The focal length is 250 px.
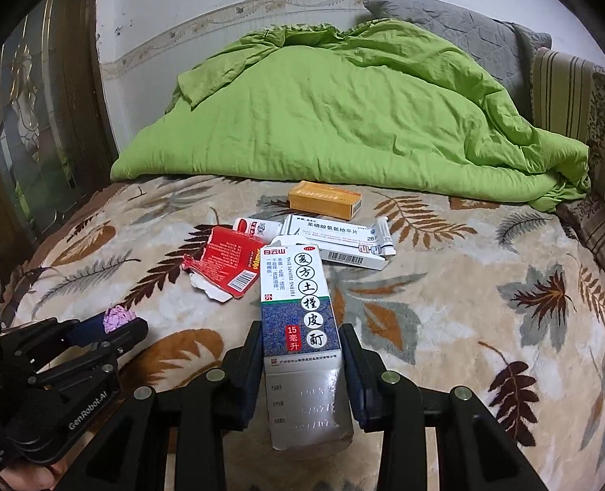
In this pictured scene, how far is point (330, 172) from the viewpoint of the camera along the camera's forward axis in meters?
0.424

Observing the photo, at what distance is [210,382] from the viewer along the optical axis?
7.0 centimetres

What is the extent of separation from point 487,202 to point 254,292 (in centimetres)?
44.6

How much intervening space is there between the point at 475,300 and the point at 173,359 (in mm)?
290

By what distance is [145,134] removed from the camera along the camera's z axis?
52.7 cm

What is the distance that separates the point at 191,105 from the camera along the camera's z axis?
0.491m

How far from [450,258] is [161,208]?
1.555 ft

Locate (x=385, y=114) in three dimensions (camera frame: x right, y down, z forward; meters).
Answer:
(0.172, -0.278, 0.449)

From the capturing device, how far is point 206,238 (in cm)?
31.5

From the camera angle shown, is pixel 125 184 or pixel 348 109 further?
pixel 125 184

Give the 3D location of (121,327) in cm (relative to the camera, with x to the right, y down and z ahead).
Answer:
(-13.1, 5.6, 13.6)

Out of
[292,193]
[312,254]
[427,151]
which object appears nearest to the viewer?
[312,254]

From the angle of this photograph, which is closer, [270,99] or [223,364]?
[223,364]

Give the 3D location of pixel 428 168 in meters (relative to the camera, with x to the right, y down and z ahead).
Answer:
(0.224, -0.141, 0.387)

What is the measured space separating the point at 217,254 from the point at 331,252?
12.9cm

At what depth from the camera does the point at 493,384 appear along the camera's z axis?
5.05 inches

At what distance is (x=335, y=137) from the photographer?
458mm

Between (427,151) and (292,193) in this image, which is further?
(427,151)

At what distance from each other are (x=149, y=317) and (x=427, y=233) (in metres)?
0.344

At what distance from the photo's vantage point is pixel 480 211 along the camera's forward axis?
1.133 feet

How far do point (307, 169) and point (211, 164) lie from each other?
205 millimetres

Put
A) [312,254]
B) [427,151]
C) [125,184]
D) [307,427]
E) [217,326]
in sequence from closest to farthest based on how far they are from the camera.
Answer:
[307,427] → [312,254] → [217,326] → [427,151] → [125,184]

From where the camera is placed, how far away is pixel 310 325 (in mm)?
108
